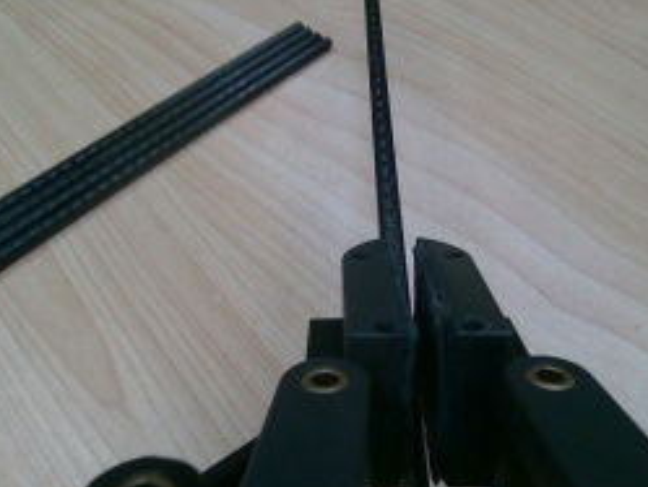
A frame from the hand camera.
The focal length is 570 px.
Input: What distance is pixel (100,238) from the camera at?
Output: 17.9cm
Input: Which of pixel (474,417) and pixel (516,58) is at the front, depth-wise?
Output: pixel (474,417)
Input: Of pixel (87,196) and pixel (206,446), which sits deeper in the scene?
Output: pixel (87,196)
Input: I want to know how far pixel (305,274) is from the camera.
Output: 16.8cm
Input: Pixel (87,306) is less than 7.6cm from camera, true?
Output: no
